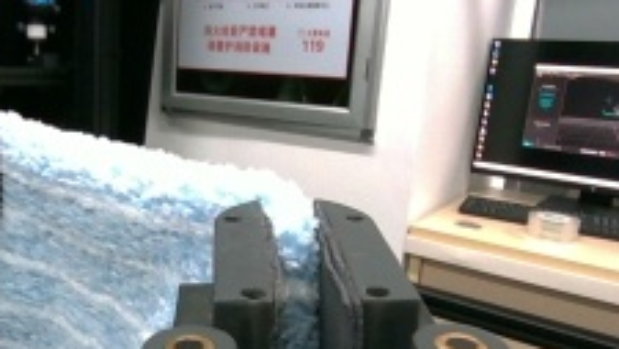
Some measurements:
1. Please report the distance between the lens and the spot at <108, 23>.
1.34 m
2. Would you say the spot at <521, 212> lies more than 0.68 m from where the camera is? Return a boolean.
True
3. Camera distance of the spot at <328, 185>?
1.43 m
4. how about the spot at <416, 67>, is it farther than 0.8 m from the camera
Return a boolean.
True
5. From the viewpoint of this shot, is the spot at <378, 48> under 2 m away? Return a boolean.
True
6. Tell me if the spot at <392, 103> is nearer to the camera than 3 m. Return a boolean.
True
